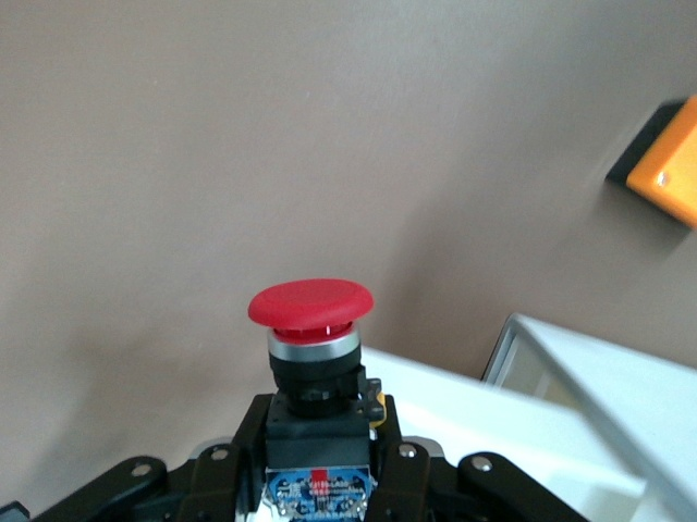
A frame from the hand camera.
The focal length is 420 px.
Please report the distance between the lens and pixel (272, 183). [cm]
Roughly 37.0 centimeters.
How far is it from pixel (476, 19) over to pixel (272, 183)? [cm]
Roughly 20.9 centimeters.
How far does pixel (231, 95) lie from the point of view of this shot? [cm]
Roughly 35.2 centimeters.
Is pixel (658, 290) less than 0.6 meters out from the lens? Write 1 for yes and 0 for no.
1
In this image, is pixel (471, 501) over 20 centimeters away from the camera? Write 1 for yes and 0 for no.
0
